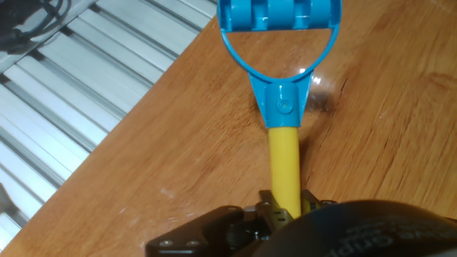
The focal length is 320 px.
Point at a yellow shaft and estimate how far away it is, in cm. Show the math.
Position in the image: (283, 135)
Endpoints: (271, 173), (299, 172)
Size in pixels = √((299 − 271)² + (173 − 172)²) = 28 px
Real size ≈ 1.5 cm
Depth = focal length × real size / size in pixels = 320 × 1.5 / 28 = 17.1 cm
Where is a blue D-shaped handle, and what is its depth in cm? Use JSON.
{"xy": [284, 88], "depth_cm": 17.2}
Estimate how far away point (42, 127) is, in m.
0.34
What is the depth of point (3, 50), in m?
0.37
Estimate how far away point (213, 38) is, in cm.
37.7
